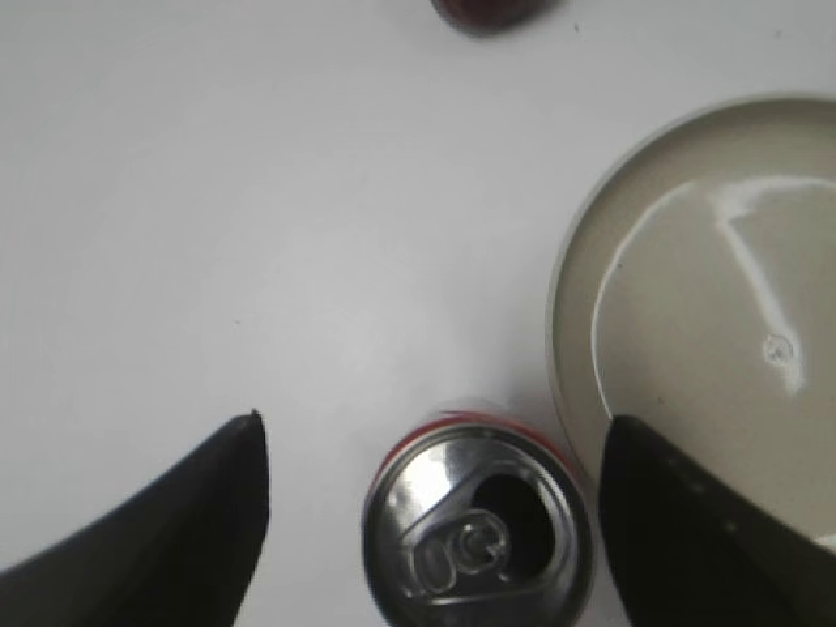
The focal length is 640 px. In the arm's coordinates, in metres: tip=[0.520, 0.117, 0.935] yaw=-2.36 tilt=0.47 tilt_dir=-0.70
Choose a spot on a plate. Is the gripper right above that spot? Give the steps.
Plate: pixel (581, 263)
Where the gripper would land: (443, 414)
Error right in the picture ≈ 0.054 m
Error up in the picture ≈ 0.060 m
Picture right, in the arm's axes = (cos(yaw), sin(yaw)) = (cos(-2.36), sin(-2.36)) = (-0.710, -0.704)
Picture up, in the arm's axes = (-sin(yaw), cos(yaw)) = (0.704, -0.710)
Move = error right × picture right + error up × picture up = 0.054 × (-0.710, -0.704) + 0.060 × (0.704, -0.710) = (0.004, -0.081) m
Goal = tip + move = (0.520, 0.117) + (0.004, -0.081) = (0.524, 0.036) m
Length of the move = √(0.004² + (-0.081)²) = 0.081 m
Lined up (within 0.02 m)? 0.081 ≥ 0.02, so no
